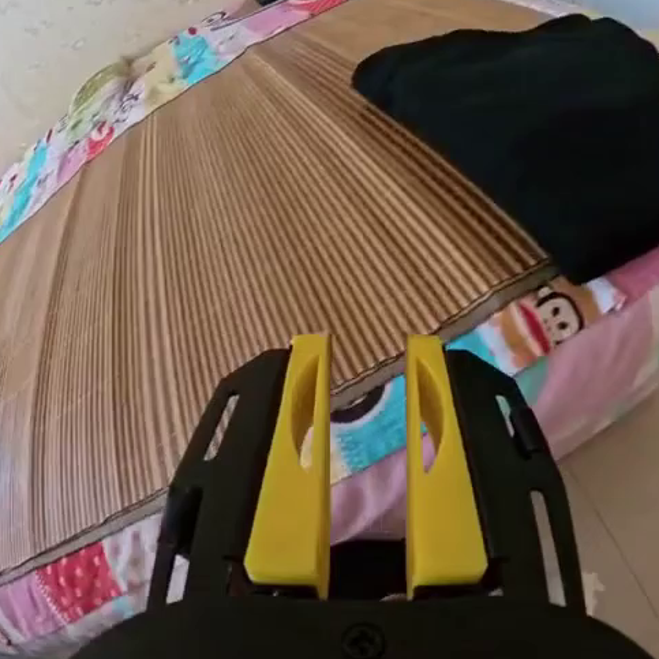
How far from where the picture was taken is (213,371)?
0.29m

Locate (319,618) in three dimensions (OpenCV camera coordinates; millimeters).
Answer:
(-2, 42, 46)

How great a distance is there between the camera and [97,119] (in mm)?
937

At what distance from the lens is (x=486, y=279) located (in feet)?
0.78

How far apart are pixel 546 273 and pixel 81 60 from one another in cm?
172.5

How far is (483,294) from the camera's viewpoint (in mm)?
232

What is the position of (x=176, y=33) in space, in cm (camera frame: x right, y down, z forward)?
(-60.7, -113.4, 116.3)

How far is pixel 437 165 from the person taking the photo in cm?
30.6

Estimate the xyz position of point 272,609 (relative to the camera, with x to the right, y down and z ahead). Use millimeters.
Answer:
(-9, 41, 48)

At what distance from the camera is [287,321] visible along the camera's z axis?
0.28m

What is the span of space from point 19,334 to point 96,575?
16.40 inches

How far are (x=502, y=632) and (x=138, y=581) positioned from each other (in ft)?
0.97

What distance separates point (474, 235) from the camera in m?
0.26

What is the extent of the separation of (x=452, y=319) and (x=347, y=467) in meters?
0.11

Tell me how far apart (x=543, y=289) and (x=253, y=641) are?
0.24 m

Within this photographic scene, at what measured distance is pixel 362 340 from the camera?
9.90 inches

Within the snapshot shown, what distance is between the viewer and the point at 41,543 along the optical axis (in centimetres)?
27.9

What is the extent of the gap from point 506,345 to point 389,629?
0.649 feet
